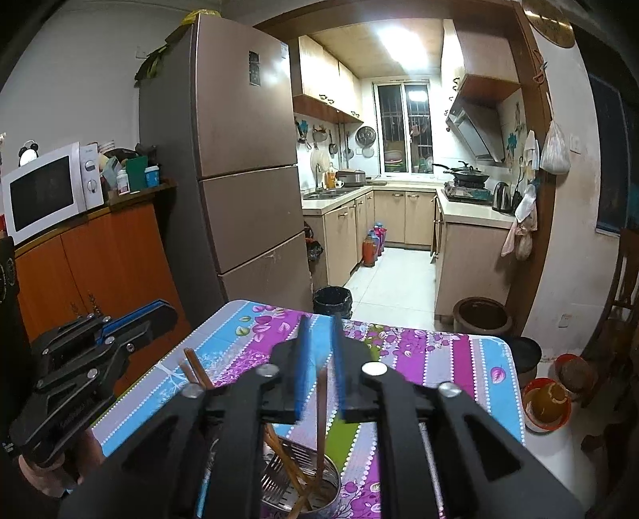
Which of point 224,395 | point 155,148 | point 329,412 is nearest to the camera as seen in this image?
point 224,395

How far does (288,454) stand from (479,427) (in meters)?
0.225

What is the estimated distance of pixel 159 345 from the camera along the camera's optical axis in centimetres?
84.7

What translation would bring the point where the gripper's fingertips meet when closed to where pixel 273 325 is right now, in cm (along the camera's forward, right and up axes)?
(46.9, -12.0, -11.8)

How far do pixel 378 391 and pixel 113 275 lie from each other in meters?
0.954

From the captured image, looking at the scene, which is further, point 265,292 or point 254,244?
point 265,292

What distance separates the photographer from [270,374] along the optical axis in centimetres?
7.4

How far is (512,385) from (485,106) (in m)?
2.029

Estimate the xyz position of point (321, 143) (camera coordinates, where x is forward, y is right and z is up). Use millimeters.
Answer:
(2641, 13, 1420)

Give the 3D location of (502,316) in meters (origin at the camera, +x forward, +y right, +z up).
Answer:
(1.144, 1.086, -0.311)

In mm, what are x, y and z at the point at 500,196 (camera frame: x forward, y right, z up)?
(1316, 1248, 470)

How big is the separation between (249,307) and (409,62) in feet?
9.861

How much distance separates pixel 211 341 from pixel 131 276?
1.620 ft

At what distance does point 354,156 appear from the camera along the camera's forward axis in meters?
3.136

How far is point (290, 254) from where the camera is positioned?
1189 millimetres

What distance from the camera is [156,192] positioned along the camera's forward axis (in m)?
0.806

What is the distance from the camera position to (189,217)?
2.704 ft

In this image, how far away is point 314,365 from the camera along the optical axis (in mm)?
466

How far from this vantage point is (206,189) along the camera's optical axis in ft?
2.384

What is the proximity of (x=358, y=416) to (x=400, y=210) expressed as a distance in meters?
2.963

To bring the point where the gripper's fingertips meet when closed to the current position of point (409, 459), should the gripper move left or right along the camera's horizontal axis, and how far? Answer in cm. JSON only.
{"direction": "right", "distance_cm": 2.0}

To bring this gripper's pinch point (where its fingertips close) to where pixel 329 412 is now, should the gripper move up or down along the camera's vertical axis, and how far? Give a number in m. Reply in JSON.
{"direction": "down", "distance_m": 0.213}

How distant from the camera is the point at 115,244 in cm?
64.4

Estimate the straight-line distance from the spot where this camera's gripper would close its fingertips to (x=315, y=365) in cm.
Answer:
37.5

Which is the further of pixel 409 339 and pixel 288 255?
pixel 288 255

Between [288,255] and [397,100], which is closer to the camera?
[288,255]

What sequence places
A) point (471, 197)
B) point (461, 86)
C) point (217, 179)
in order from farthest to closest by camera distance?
point (471, 197) → point (461, 86) → point (217, 179)
